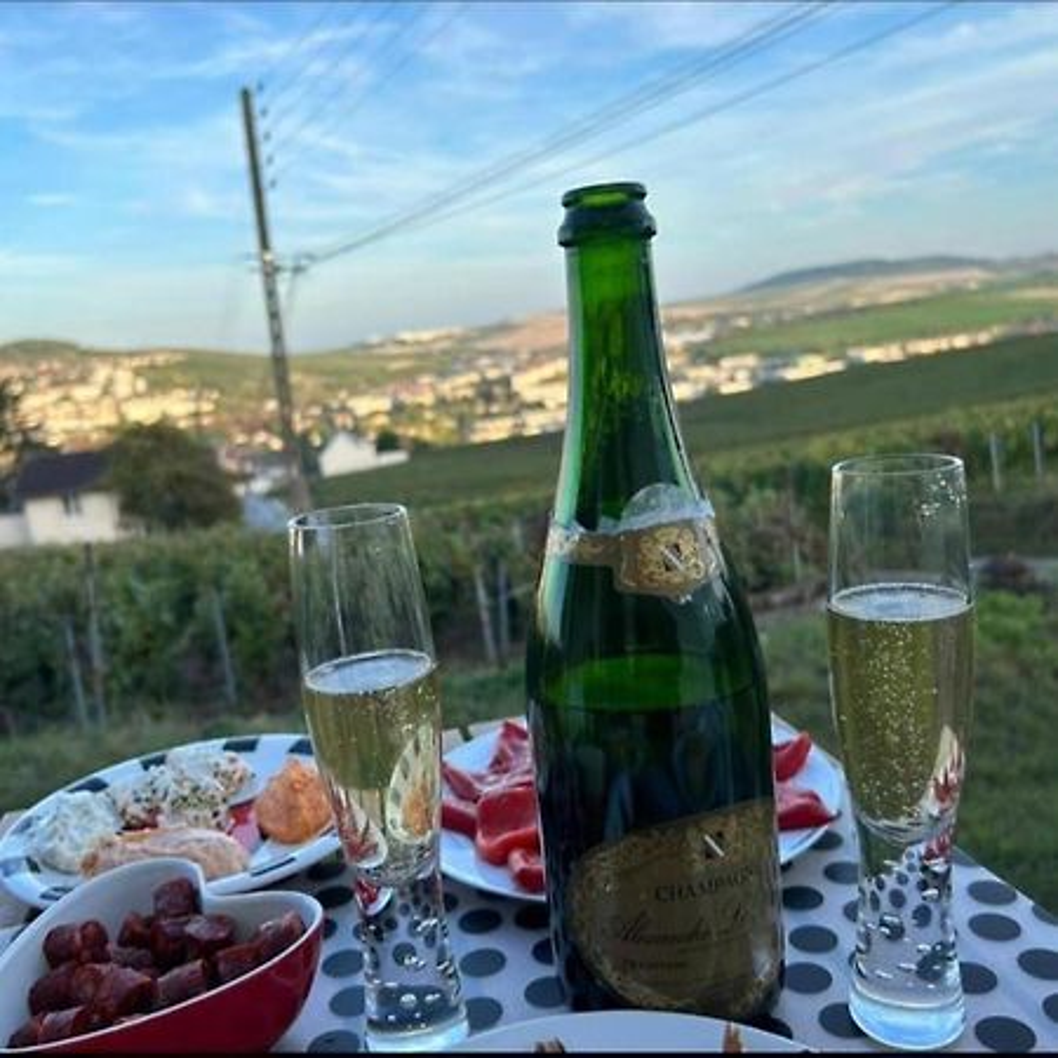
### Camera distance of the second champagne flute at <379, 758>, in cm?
roughly 63.3 cm

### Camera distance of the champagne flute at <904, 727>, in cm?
roughly 62.2 cm

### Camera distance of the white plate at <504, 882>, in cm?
roughly 73.2 cm

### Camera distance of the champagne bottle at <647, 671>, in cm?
roughly 69.0 cm

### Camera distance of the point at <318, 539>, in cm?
roughly 63.3 cm

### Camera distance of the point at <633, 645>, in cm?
roughly 69.5 cm

